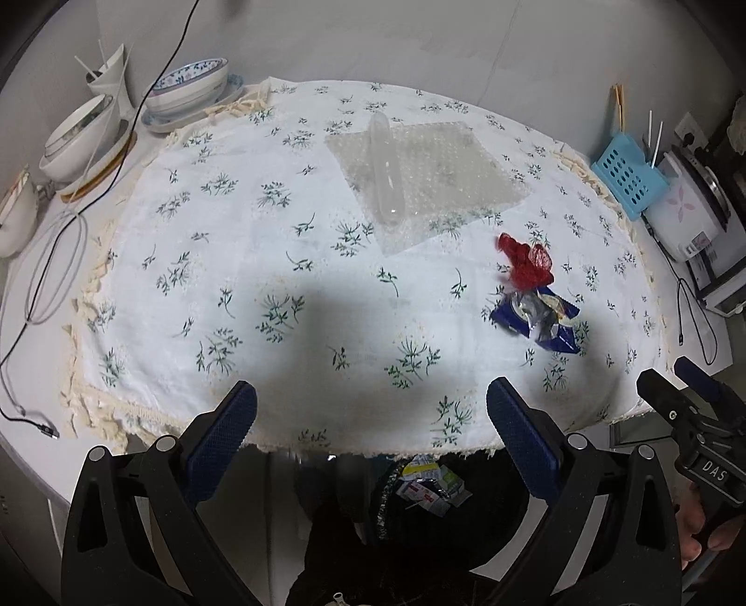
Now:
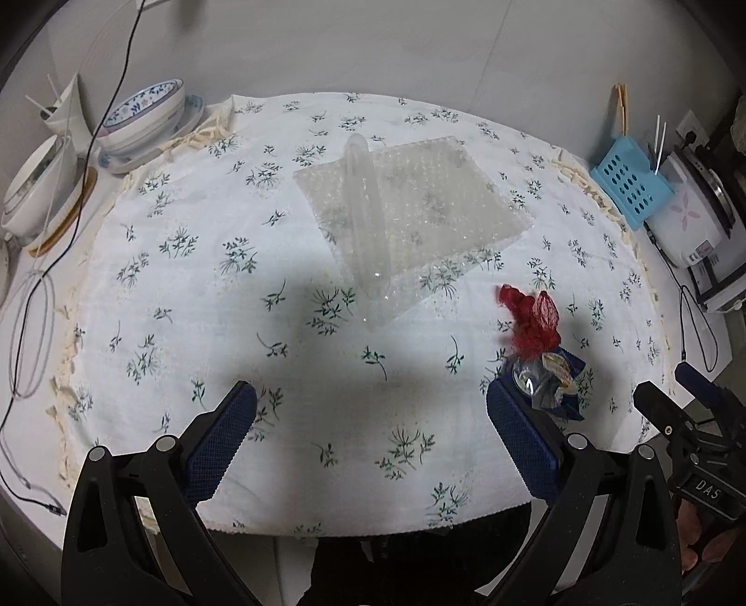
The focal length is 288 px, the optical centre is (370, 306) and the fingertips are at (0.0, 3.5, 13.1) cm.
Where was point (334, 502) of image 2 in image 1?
[341, 405]
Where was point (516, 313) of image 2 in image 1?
[513, 258]
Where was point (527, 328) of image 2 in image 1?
[523, 268]
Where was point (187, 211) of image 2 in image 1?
[228, 161]
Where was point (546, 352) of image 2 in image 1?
[541, 290]
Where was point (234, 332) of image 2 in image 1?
[265, 250]
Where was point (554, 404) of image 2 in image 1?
[551, 338]
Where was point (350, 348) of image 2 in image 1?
[367, 268]
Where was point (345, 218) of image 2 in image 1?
[368, 173]
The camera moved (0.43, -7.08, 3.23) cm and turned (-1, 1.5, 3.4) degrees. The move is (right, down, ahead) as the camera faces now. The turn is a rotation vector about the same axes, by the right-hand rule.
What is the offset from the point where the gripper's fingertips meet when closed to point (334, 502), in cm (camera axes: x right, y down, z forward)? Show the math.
Same point in image 1: (341, 405)
Lens distortion: too large to triangulate
Depth ≈ 17.4 cm
Right of the camera ≈ -2.6 cm
Down from the camera ≈ 14.3 cm
Offset = (right, down, depth) - fingertips = (-2.6, 14.3, 17.4) - (0.0, 3.5, 13.1) = (-2.6, 10.8, 4.3) cm
Is that point where the fingertips would close? no
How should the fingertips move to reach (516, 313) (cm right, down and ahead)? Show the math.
Same point in image 1: (513, 258)
Lens distortion: too large to triangulate
Depth ≈ 24.8 cm
Right of the camera ≈ 13.9 cm
Down from the camera ≈ 0.6 cm
Offset = (right, down, depth) - fingertips = (13.9, 0.6, 24.8) - (0.0, 3.5, 13.1) = (13.9, -2.9, 11.7) cm
Is that point where the fingertips would close? no
